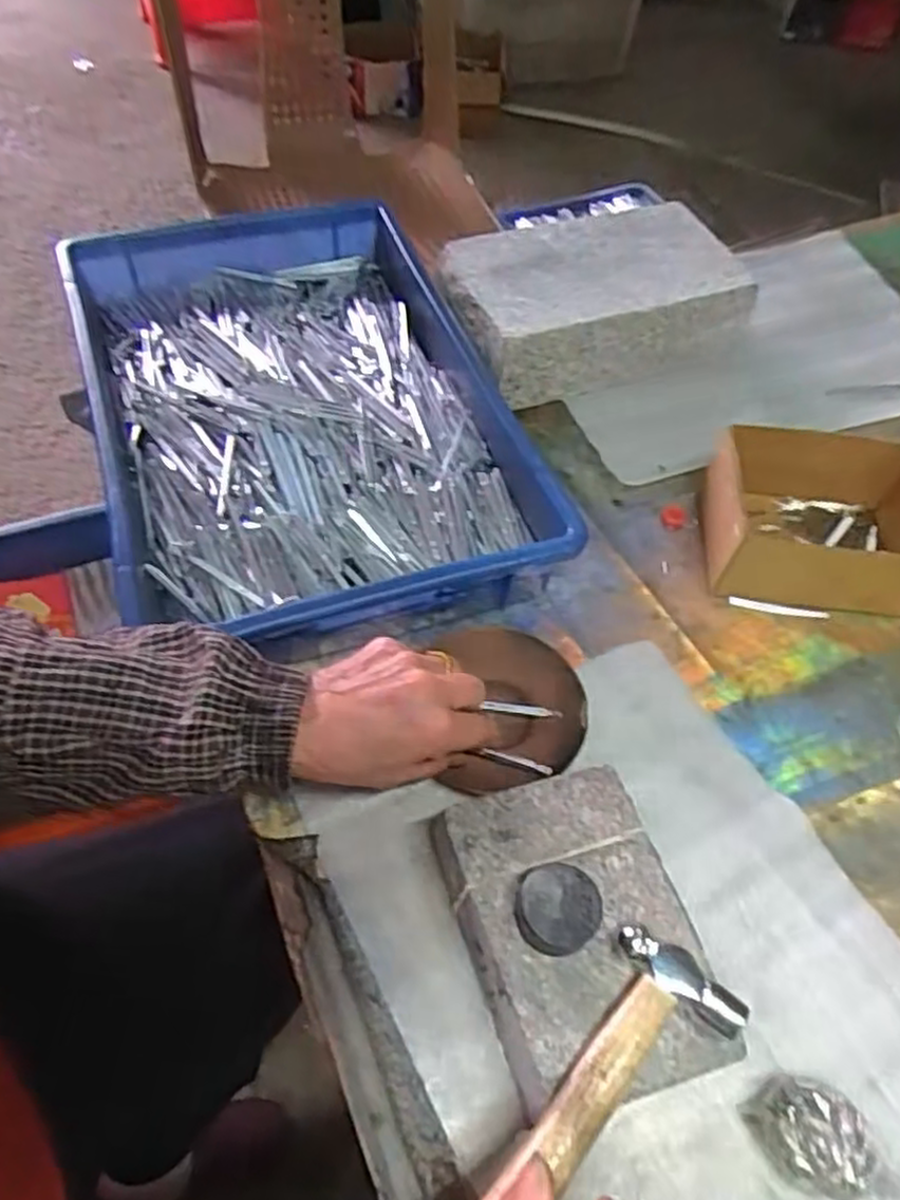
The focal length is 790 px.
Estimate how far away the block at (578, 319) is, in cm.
70.4
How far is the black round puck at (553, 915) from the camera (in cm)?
37.4
